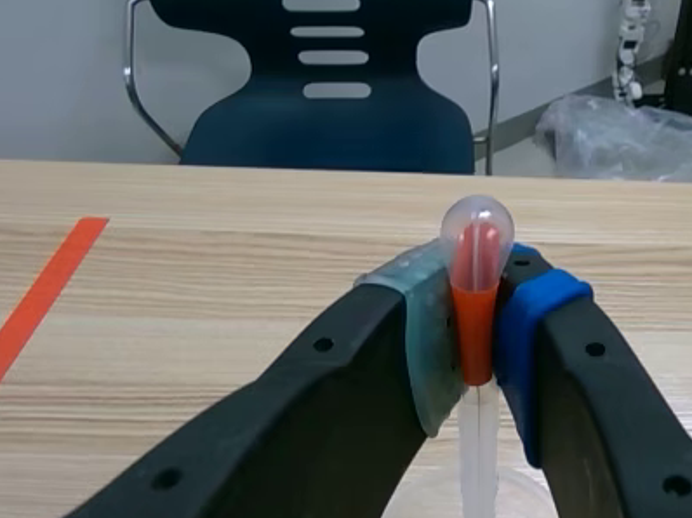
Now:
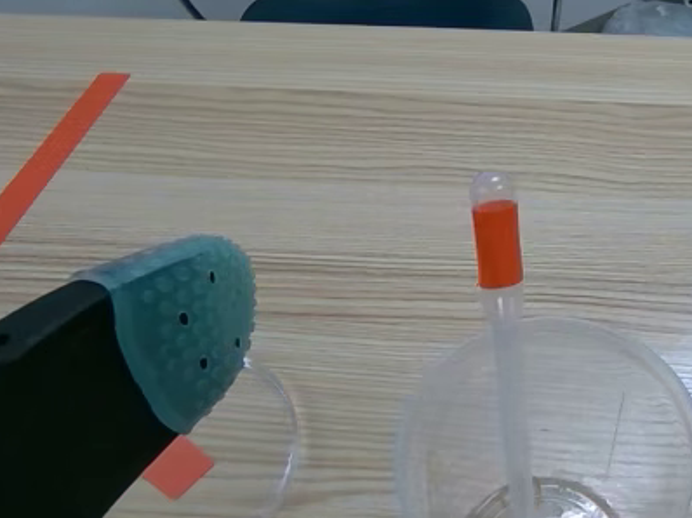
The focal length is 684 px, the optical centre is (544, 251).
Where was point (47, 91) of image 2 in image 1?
[33, 236]
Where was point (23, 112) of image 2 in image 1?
[12, 257]
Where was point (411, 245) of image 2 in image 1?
hidden
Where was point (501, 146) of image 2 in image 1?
hidden
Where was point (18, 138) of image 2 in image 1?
[8, 282]
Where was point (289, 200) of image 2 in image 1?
[256, 339]
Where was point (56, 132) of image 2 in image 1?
[43, 277]
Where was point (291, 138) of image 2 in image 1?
[256, 279]
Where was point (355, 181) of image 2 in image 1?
hidden
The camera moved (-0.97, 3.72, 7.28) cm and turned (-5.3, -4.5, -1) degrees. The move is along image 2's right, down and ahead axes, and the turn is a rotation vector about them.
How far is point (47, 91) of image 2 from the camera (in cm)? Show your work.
Match in image 1: (33, 236)
Lens distortion: too large to triangulate
Depth ≈ 39.9 cm
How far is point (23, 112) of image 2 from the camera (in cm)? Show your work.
Match in image 1: (12, 257)
Lens distortion: too large to triangulate
Depth ≈ 38.5 cm
